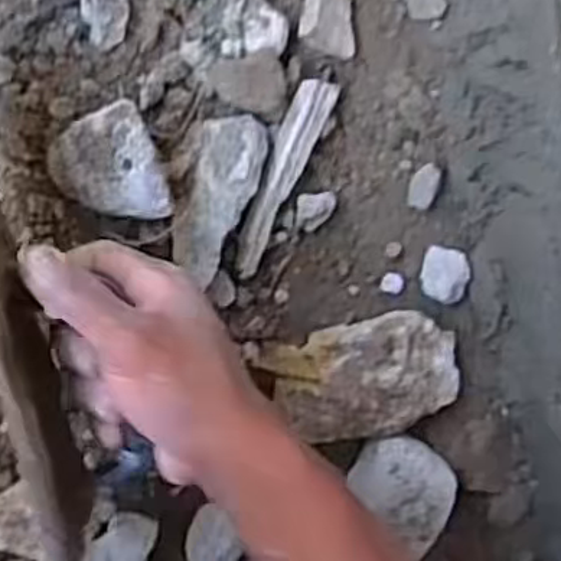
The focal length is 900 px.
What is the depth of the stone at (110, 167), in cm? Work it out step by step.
Opposite edges: (101, 107), (153, 220)
True size ≈ 6.9 cm
Apparent size = √((153 - 101)² + (220 - 107)²) = 124 px
Distance from the camera = focal length × true size / apparent size = 900 × 6.9 / 124 = 50.1 cm
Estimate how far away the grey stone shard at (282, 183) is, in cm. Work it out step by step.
Opposite edges: (324, 79), (235, 269)
True size ≈ 13.2 cm
Apparent size = √((324 - 235)² + (269 - 79)²) = 210 px
Distance from the camera = focal length × true size / apparent size = 900 × 13.2 / 210 = 56.6 cm
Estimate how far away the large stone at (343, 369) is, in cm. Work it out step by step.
Opposite edges: (273, 399), (455, 354)
True size ≈ 12.0 cm
Apparent size = √((455 - 273)² + (399 - 354)²) = 187 px
Distance from the camera = focal length × true size / apparent size = 900 × 12.0 / 187 = 57.8 cm
